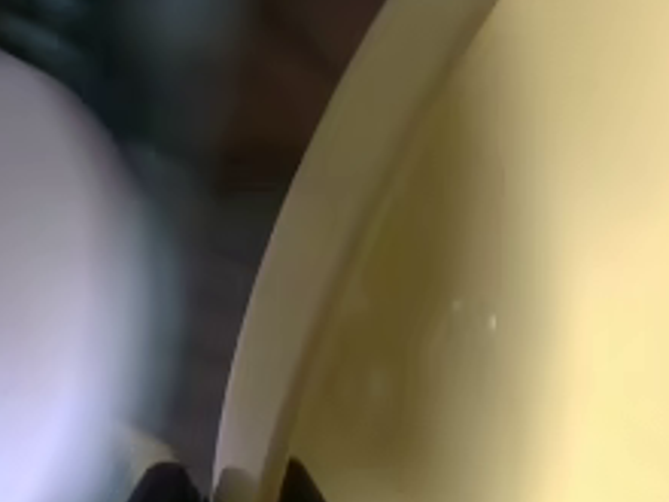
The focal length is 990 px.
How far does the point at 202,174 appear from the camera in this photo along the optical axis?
1.099ft

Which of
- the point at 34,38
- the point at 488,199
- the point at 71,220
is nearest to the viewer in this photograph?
the point at 488,199

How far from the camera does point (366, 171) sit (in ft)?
0.276

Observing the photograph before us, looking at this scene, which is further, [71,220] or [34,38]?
[34,38]

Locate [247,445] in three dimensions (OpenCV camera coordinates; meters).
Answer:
(-0.008, 0.016, 0.086)

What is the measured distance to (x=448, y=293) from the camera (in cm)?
11.3

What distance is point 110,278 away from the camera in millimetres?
198

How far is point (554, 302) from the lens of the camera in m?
0.124

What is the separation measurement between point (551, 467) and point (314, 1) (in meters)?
0.267

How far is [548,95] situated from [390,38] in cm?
2.8

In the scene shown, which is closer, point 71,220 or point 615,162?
point 615,162

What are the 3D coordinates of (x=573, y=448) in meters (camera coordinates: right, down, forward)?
(0.030, 0.025, 0.135)

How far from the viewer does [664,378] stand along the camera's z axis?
14.2 cm

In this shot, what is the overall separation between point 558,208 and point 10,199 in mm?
112

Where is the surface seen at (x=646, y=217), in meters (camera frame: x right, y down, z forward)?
(0.038, -0.005, 0.129)

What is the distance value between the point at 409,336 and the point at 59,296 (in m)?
0.101

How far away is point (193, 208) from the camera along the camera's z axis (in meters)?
0.333

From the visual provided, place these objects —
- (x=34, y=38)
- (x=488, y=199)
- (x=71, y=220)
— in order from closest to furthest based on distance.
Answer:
(x=488, y=199) → (x=71, y=220) → (x=34, y=38)

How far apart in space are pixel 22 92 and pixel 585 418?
0.122 m

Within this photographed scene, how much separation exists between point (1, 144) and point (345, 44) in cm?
20.8

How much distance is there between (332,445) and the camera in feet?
0.359

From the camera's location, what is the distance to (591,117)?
4.59 inches
